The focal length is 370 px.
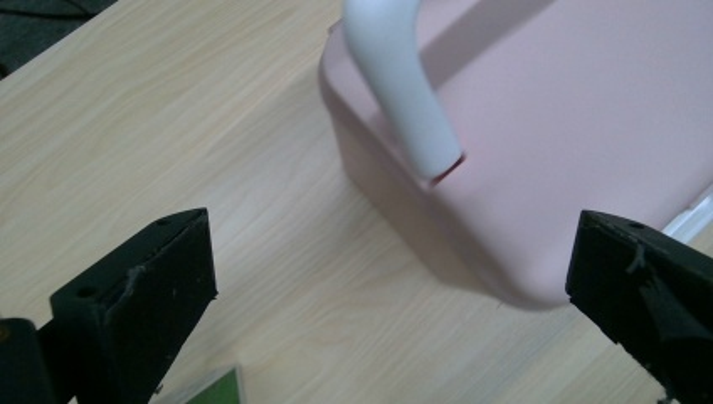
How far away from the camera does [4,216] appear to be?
301mm

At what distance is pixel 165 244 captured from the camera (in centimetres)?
7.4

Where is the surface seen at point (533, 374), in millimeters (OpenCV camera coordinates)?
(131, 127, 266)

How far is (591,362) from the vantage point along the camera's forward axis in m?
0.267

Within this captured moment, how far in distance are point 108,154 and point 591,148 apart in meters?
0.349

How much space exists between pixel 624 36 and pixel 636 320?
0.162m

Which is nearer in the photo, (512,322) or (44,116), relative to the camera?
(512,322)

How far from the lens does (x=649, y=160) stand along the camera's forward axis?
0.159 meters

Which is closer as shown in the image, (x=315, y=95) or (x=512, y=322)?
(x=512, y=322)

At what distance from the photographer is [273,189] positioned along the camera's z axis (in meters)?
0.298

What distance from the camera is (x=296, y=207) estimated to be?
295 millimetres

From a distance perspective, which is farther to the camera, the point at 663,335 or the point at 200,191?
the point at 200,191

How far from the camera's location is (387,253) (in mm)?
286

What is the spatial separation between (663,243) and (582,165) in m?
0.103

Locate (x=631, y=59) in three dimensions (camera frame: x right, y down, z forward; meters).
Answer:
(0.130, -0.067, 0.171)

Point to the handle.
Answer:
(396,79)

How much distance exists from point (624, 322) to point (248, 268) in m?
0.256

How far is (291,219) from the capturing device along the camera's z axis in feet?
0.962
